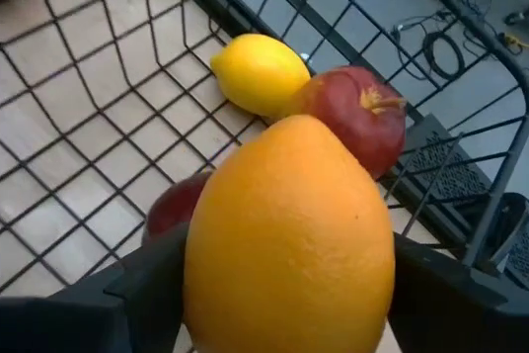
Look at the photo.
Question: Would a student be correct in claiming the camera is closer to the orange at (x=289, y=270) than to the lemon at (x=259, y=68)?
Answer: yes

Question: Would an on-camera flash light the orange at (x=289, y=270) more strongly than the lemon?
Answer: yes

